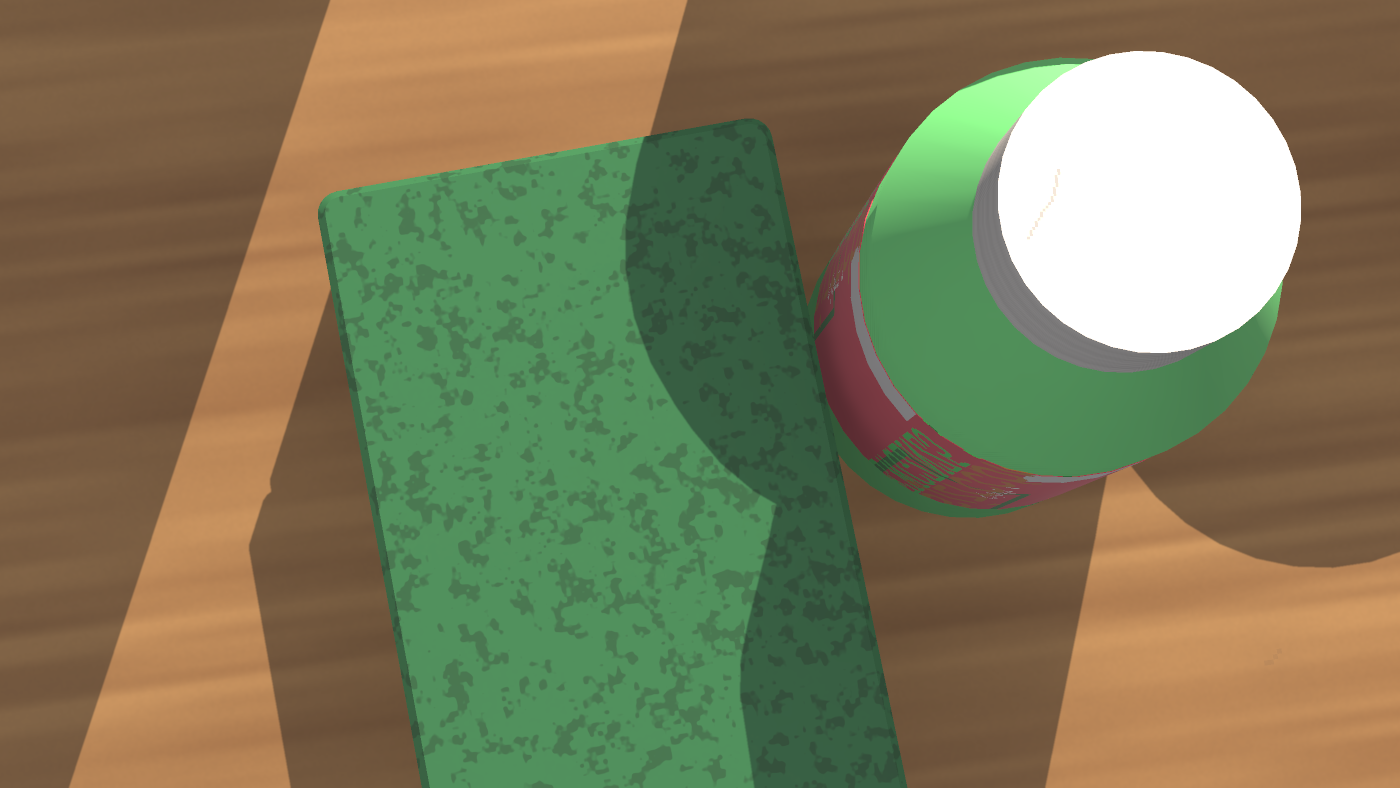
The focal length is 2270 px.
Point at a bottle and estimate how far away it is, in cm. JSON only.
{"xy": [1055, 281], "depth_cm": 21.9}
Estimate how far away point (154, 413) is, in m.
0.31
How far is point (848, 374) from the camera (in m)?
0.28
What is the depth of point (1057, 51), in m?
0.32
